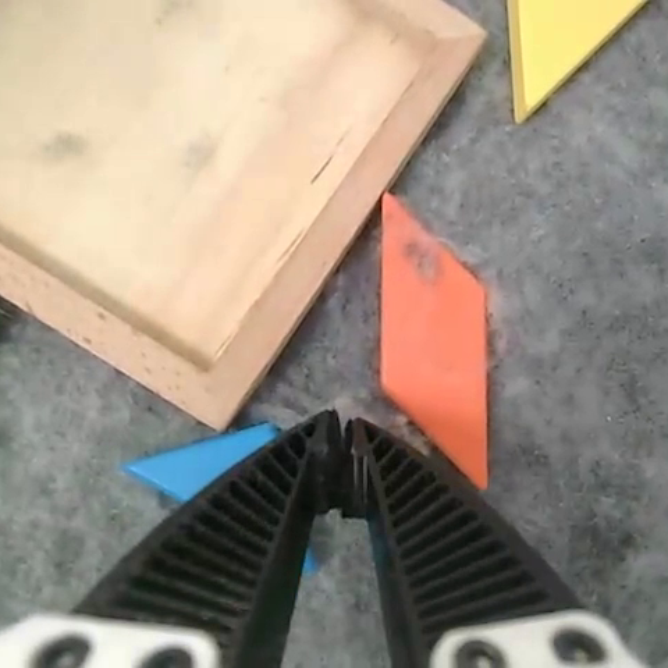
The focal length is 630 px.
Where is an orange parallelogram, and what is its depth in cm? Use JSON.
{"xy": [433, 298], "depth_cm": 14.9}
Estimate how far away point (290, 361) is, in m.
0.153
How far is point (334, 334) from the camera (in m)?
0.155
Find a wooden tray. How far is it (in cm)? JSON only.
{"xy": [157, 170], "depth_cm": 15.3}
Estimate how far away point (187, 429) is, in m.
0.147
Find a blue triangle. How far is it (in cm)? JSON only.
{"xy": [183, 472], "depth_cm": 13.8}
